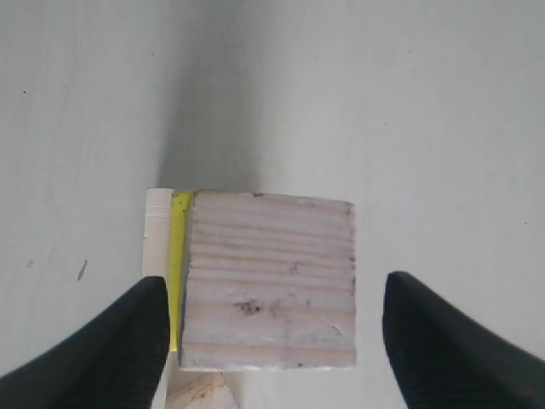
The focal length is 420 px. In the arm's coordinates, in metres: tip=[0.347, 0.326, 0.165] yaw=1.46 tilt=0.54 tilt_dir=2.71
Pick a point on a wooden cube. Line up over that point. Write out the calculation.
Wooden cube: pixel (269, 274)
Where the gripper would land: (276, 306)
Error right in the picture ≈ -0.002 m
Error up in the picture ≈ 0.009 m
Picture right, in the arm's axes = (cos(yaw), sin(yaw)) = (cos(1.46), sin(1.46)) = (0.111, 0.994)
Picture up, in the arm's axes = (-sin(yaw), cos(yaw)) = (-0.994, 0.111)
Move = error right * picture right + error up * picture up = -0.002 * (0.111, 0.994) + 0.009 * (-0.994, 0.111) = (-0.009, -0.001) m
New position = tip + move = (0.347, 0.326) + (-0.009, -0.001) = (0.338, 0.325) m
Length of the move = sqrt((-0.009)^2 + (-0.001)^2) = 0.009 m
Lined up before the move (within 0.02 m)? 0.009 < 0.02, so yes
